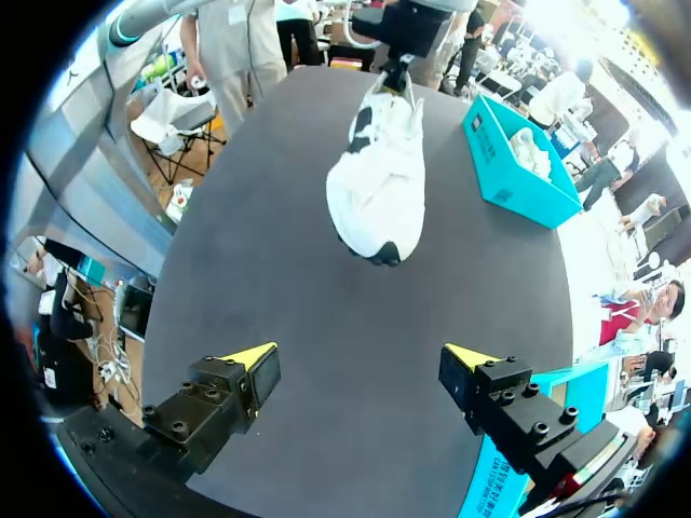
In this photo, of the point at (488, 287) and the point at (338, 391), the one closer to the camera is the point at (338, 391).
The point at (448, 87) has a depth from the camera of 1.82 m.
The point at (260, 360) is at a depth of 0.09 m.
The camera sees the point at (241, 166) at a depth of 0.41 m.
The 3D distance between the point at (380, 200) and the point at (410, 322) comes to 0.22 m.
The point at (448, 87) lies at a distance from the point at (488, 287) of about 2.57 m.
